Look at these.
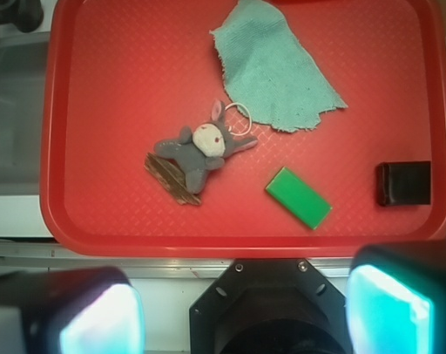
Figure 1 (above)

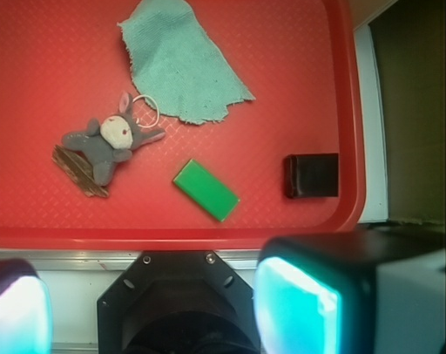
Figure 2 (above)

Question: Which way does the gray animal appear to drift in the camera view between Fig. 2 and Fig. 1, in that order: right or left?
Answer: Right

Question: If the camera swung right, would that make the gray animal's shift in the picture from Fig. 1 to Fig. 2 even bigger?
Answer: Yes

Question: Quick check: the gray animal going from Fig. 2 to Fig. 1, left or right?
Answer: Right

